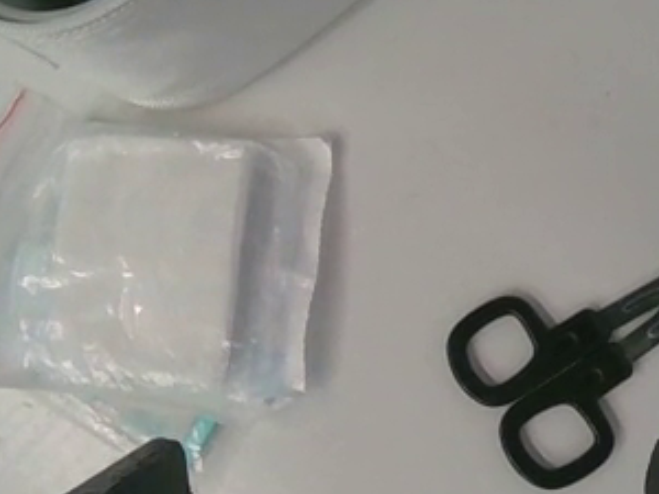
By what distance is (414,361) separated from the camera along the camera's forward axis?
30.1 cm

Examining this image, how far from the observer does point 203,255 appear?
0.305m

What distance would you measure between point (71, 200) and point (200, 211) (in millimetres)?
43

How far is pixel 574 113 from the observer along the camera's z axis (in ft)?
0.978

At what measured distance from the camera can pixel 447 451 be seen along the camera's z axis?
0.294m

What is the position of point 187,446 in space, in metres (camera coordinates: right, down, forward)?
(-0.046, 0.066, 0.313)

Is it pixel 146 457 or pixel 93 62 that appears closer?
pixel 146 457

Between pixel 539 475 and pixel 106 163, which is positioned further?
pixel 106 163

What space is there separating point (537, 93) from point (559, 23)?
0.92 inches

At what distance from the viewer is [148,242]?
30.8 centimetres

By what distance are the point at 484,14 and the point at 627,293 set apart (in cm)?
10.1

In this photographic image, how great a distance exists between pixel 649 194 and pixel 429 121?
0.242ft

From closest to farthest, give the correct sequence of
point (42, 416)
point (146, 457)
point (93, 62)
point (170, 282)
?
point (146, 457)
point (93, 62)
point (170, 282)
point (42, 416)

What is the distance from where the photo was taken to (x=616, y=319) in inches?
11.20

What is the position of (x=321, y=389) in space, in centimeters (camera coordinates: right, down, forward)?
(-0.2, 4.7, 30.7)

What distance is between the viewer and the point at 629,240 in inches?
11.37

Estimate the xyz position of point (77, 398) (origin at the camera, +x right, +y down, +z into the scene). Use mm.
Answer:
(-83, 51, 322)

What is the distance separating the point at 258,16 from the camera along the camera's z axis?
0.941 feet

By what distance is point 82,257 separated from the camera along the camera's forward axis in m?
0.312

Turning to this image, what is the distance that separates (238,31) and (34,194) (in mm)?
93

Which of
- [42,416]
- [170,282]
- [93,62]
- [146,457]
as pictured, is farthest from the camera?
[42,416]

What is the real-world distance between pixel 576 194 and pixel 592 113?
26mm
